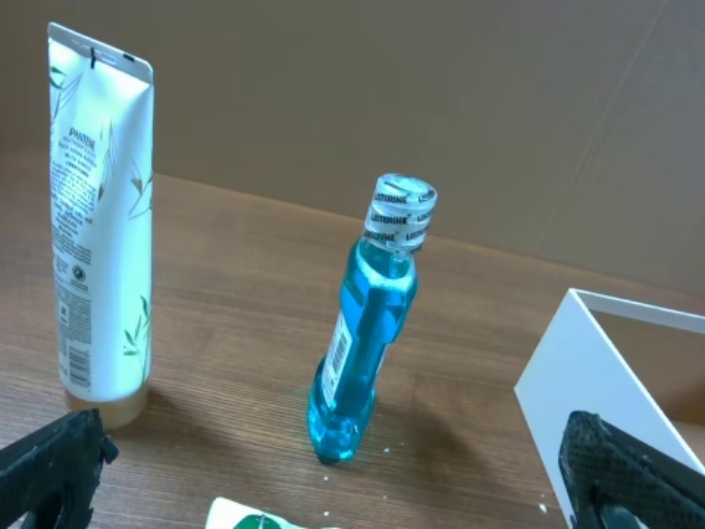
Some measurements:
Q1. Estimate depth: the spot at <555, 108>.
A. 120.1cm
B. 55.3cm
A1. B. 55.3cm

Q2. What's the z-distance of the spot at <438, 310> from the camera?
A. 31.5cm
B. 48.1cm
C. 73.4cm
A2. B. 48.1cm

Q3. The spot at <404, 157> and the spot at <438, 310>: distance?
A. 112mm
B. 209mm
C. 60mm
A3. B. 209mm

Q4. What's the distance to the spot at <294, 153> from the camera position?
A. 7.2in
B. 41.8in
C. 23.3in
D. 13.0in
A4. C. 23.3in

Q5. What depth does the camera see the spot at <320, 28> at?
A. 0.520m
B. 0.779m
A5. A. 0.520m

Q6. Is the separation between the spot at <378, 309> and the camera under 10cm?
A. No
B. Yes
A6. A. No

